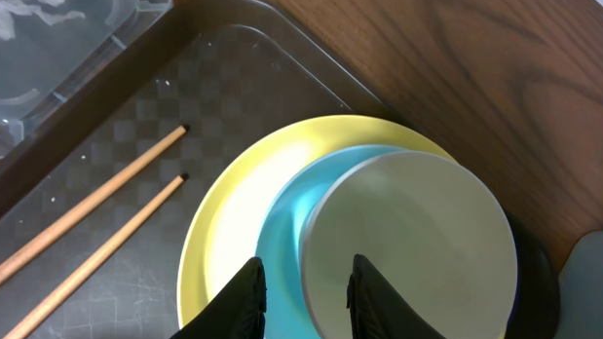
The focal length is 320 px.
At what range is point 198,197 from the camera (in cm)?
18.4

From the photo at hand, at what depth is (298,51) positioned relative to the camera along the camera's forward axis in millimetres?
206

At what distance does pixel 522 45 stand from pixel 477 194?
19.3 centimetres

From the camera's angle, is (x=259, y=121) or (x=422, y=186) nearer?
(x=422, y=186)

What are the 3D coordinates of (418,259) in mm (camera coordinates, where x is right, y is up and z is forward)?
(42, -33, 114)

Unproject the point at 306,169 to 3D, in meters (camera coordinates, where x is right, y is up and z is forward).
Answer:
(0.002, 0.000, 0.143)

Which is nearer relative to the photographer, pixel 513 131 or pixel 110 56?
pixel 110 56

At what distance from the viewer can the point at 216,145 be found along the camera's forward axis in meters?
0.189

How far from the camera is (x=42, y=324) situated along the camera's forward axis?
0.537ft

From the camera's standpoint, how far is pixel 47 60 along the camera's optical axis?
0.177 m

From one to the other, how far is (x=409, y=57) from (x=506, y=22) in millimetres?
87

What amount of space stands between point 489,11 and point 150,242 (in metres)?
0.285

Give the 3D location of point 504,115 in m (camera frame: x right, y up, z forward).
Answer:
(0.147, 0.039, 0.226)

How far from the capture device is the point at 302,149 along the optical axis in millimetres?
183

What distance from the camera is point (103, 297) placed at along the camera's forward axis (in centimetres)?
16.9

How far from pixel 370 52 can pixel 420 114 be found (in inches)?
2.16

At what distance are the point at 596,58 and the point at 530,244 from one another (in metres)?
0.161

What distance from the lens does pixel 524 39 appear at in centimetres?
23.8

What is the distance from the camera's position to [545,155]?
0.227 meters

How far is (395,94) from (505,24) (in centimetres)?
11.0

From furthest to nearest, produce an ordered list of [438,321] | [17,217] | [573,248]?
[573,248] > [17,217] > [438,321]

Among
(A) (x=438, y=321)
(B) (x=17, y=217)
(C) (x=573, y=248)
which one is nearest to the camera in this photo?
(A) (x=438, y=321)

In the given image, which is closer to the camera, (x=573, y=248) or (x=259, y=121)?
(x=259, y=121)
